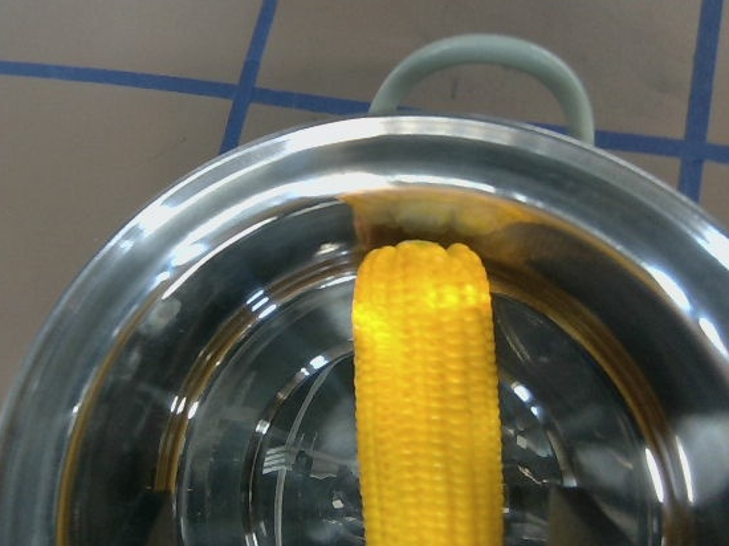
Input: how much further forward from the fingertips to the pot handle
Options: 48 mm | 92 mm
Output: 48 mm
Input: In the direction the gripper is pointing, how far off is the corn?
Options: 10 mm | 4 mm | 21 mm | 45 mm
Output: 45 mm
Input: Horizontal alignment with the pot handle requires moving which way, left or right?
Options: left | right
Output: right
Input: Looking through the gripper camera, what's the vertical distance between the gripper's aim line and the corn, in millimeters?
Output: up: 14 mm
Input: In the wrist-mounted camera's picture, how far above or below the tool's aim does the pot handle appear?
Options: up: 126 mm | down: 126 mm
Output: up: 126 mm
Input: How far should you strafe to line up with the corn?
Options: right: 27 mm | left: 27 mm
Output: right: 27 mm
